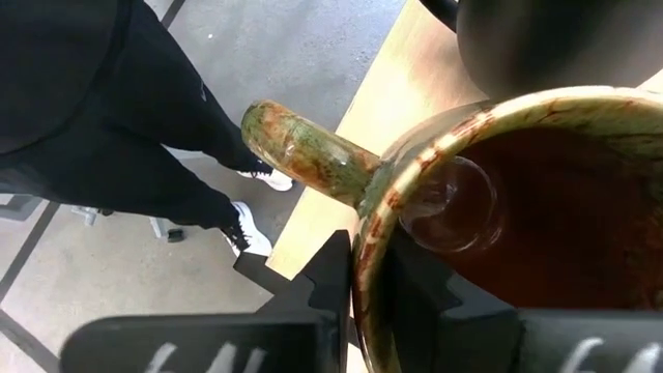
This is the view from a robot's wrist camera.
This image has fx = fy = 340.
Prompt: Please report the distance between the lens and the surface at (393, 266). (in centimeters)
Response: 8.9 centimeters from the camera.

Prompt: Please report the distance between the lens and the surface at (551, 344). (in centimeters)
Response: 3.6 centimeters from the camera.

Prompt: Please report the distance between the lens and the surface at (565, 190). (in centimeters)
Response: 12.8 centimeters from the camera.

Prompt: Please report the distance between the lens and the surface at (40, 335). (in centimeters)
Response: 127.2 centimeters from the camera.

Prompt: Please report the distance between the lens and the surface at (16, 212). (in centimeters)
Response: 119.8 centimeters from the camera.

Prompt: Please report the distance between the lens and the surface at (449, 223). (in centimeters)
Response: 15.3 centimeters from the camera.

